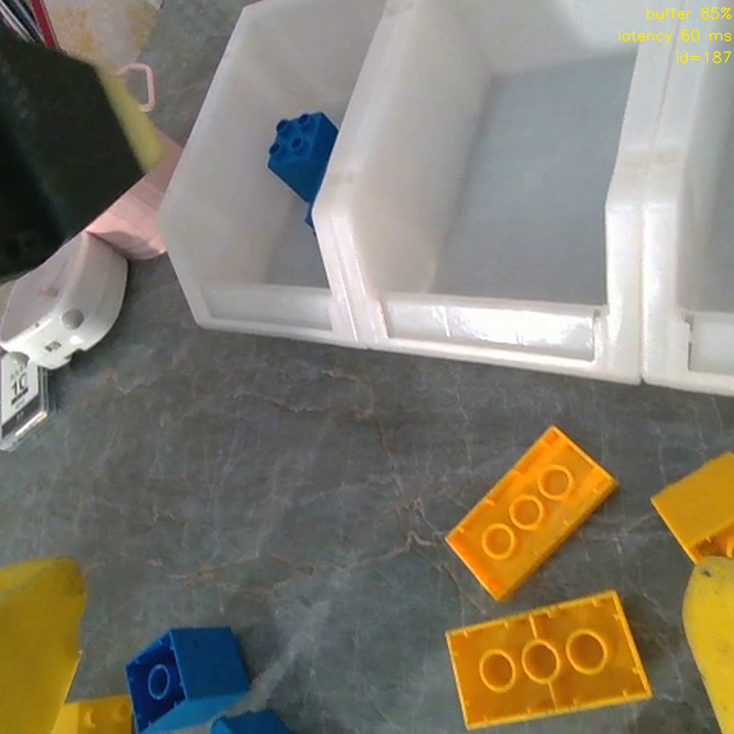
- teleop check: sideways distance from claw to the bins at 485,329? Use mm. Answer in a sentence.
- To be in line with the bins at 485,329, the fingertips should slide 40 millimeters to the right.
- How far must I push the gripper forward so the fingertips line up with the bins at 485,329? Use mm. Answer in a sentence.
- The approach-axis offset between the TCP and the bins at 485,329 is 149 millimeters.
